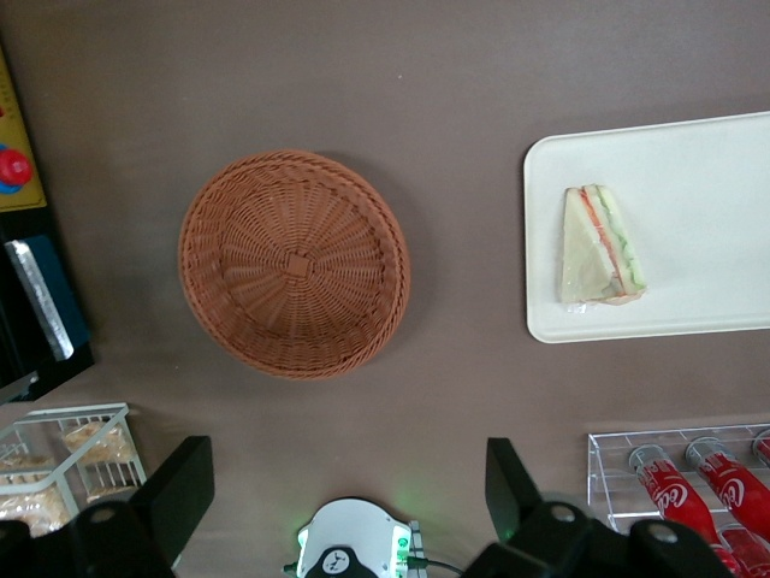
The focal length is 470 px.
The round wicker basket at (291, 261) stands 6 cm high.
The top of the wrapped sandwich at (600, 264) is 7 cm above the table.
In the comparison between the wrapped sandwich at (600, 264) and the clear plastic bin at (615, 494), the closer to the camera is the wrapped sandwich.
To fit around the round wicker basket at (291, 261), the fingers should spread 29 cm.
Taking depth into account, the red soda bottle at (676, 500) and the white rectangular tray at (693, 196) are 37 cm apart.
